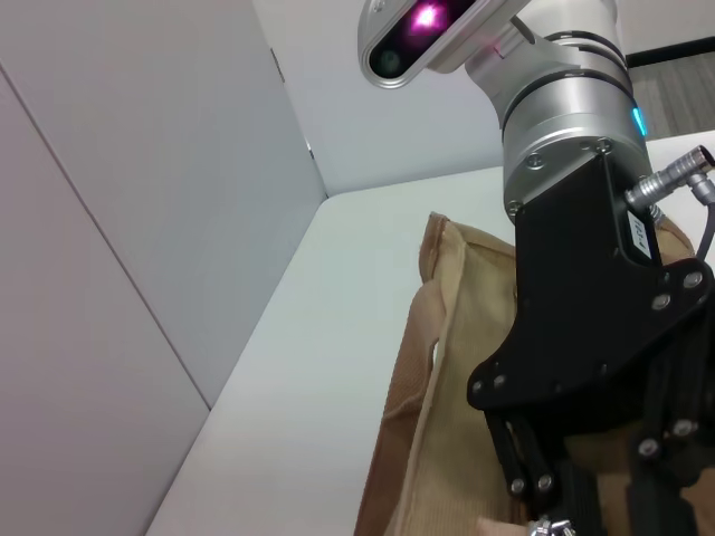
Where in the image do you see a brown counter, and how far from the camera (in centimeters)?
No brown counter in view

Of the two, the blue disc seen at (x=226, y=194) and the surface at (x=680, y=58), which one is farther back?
Blue disc not visible

Find the bag. Give the pixel, then the depth in centimeters.
(x=447, y=324), 30.5 centimeters

